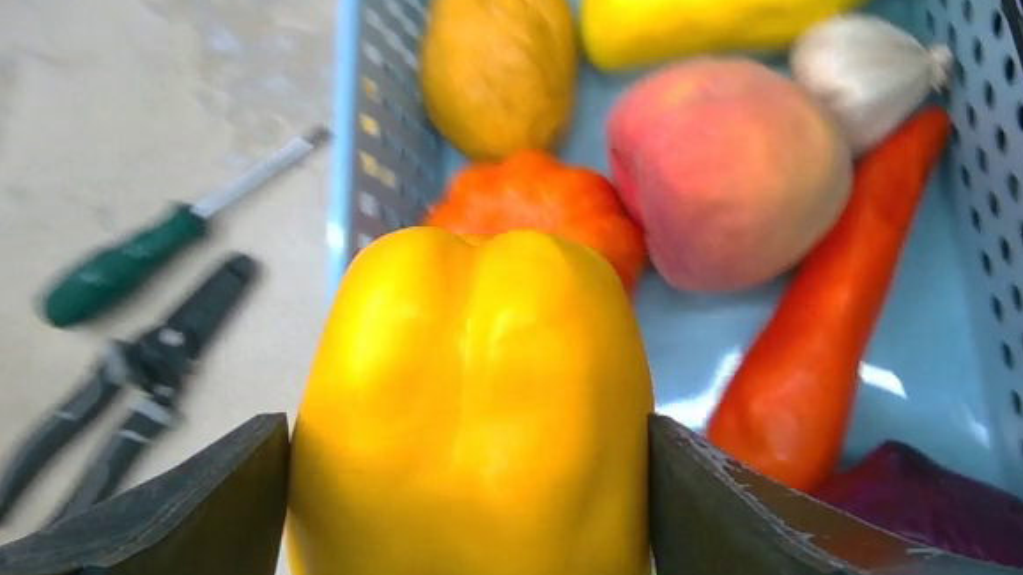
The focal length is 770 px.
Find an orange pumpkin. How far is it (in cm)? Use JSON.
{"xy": [551, 197], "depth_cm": 26.3}
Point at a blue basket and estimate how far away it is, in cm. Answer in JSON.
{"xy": [988, 374], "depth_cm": 24.9}
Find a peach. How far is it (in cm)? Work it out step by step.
Pixel: (728, 145)
Opposite edges: (682, 63), (782, 272)
Size in the image = √((782 - 682)² + (272 - 63)²) = 232 px
Actual size ≈ 7.3 cm
Distance from the camera = focal length × actual size / size in the image = 770 × 7.3 / 232 = 24.2 cm
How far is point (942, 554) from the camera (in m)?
0.074
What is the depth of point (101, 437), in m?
0.357
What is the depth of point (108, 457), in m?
0.341
